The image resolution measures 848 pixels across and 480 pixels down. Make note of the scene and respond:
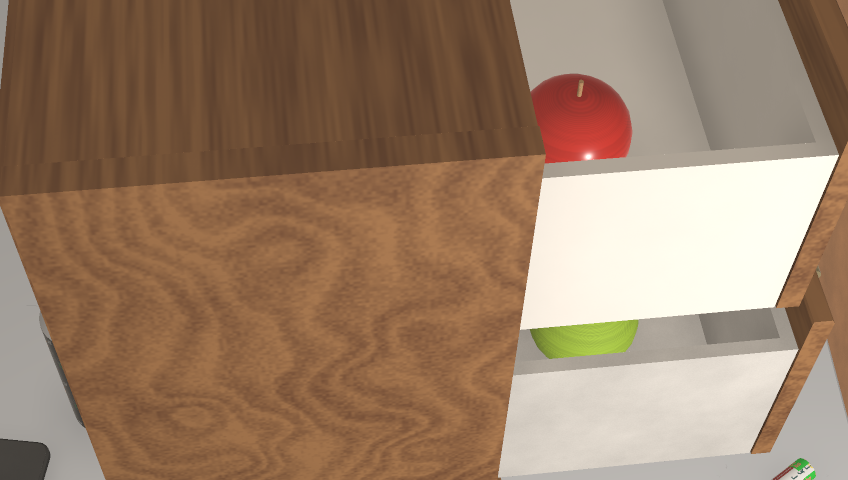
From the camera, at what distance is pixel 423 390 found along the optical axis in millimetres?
652

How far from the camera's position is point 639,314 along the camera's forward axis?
2.180 feet

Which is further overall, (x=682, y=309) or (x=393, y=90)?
(x=682, y=309)

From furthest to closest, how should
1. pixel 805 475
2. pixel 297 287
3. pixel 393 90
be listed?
pixel 805 475 → pixel 297 287 → pixel 393 90

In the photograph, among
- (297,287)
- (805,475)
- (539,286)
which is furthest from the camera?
(805,475)

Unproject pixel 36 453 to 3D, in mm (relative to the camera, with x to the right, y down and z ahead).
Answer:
(-289, 159, 988)

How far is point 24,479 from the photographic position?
3.198 feet

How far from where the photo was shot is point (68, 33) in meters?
0.548

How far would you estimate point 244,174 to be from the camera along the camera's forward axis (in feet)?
1.658

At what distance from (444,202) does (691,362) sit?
0.781ft

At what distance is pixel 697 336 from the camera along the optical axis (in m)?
0.855

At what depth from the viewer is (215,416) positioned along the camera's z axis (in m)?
0.648

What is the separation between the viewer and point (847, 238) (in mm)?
1511

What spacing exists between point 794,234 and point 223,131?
276 mm

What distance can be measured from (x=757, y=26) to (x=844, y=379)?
3.219 ft

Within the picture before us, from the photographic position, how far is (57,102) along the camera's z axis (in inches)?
20.69

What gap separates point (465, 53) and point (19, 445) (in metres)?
0.594

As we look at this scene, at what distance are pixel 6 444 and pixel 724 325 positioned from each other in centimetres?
53.8

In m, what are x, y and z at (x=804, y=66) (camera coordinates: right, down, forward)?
(0.175, -0.080, 0.608)

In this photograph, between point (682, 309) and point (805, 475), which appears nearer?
point (682, 309)

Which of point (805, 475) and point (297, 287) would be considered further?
point (805, 475)

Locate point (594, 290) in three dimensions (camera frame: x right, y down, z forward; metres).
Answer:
(0.083, 0.024, 0.642)
